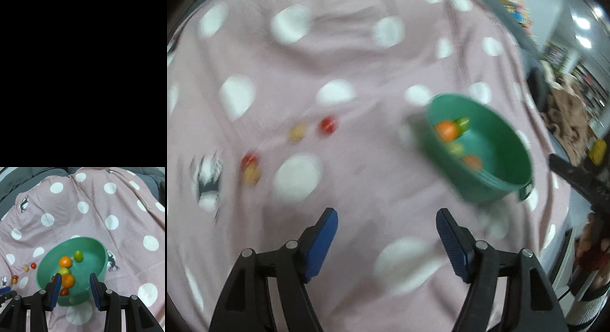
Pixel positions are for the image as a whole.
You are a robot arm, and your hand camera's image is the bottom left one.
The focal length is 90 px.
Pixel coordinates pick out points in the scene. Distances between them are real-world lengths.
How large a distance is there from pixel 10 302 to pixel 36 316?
3.1 centimetres

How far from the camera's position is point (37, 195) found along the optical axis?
343mm

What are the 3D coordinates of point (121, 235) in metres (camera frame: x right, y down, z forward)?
(0.163, -0.060, 0.333)

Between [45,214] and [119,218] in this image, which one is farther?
[45,214]

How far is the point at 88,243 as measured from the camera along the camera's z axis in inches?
11.09

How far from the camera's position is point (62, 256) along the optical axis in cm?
31.0

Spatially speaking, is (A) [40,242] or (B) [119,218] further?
(A) [40,242]

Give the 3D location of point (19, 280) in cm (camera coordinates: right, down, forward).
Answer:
(-32.5, 15.8, 34.5)

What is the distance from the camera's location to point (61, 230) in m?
0.435

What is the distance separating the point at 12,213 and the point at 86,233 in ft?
1.442

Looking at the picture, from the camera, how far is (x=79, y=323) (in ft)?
0.496

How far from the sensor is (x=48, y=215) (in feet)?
1.259

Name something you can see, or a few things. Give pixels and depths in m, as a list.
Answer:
- red tomato (64, 291): 0.213 m
- green bowl (99, 254): 0.265 m

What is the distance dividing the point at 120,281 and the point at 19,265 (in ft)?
1.565

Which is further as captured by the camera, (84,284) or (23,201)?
(23,201)

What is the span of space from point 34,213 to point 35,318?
44.7 centimetres

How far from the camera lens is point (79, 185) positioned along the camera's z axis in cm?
38.6

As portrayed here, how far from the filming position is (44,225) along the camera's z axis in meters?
0.399
